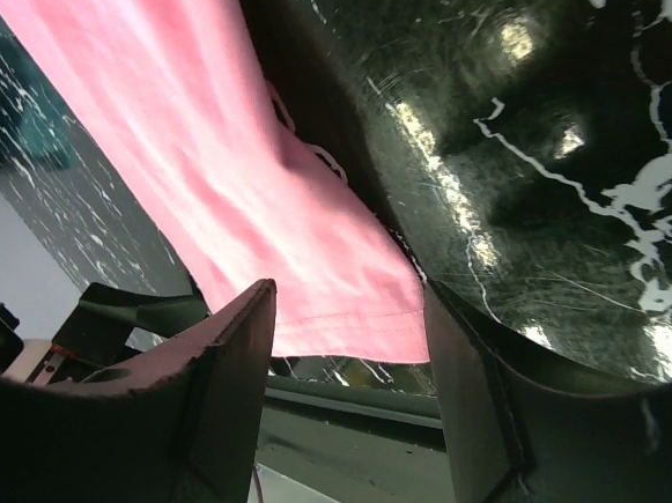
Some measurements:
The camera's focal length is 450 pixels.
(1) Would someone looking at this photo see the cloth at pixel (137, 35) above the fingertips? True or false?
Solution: True.
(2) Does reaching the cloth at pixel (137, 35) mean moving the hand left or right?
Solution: For the cloth at pixel (137, 35), it's left.
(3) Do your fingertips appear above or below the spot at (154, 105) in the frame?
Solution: The fingertips appear below the spot at (154, 105) in the frame.
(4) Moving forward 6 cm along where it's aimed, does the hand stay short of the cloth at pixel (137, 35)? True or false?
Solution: True.
